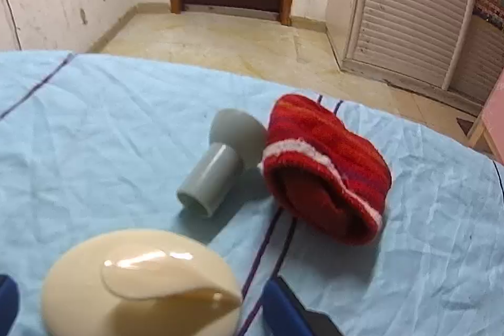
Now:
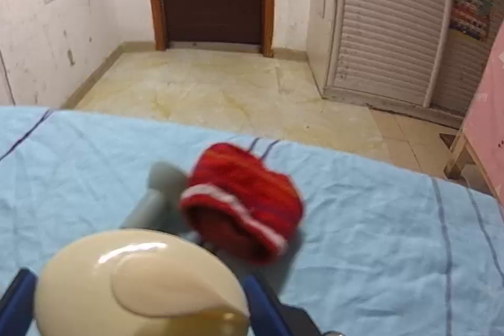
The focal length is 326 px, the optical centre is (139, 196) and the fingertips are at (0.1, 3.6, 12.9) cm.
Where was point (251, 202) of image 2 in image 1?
[341, 167]
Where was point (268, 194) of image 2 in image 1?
[356, 159]
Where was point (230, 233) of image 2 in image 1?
[329, 204]
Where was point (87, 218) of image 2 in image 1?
[129, 178]
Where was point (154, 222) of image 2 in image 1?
[223, 185]
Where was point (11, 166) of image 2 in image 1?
[28, 115]
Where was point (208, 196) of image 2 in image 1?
[303, 155]
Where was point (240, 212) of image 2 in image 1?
[338, 178]
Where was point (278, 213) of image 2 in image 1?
[370, 183]
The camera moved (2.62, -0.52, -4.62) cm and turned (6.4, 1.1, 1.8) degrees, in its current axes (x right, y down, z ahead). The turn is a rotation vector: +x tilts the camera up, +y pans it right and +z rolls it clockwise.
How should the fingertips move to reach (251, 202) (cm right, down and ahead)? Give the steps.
Same point in image 1: (341, 167)
Lens distortion: too large to triangulate
Depth: about 17.4 cm
Right of the camera: about 6.2 cm
Down from the camera: about 0.4 cm
Offset = (right, down, depth) - fingertips = (6.2, 0.4, 17.4) - (0.1, 3.6, 12.9) = (6.1, -3.2, 4.5) cm
Would closing now pinch that exact spot? no
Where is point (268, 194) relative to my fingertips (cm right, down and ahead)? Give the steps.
Same point in image 1: (356, 159)
Lens distortion: too large to triangulate
Depth: about 18.0 cm
Right of the camera: about 7.5 cm
Down from the camera: about -0.1 cm
Offset = (right, down, depth) - fingertips = (7.5, -0.1, 18.0) - (0.1, 3.6, 12.9) = (7.4, -3.7, 5.1) cm
Would closing now pinch that exact spot? no
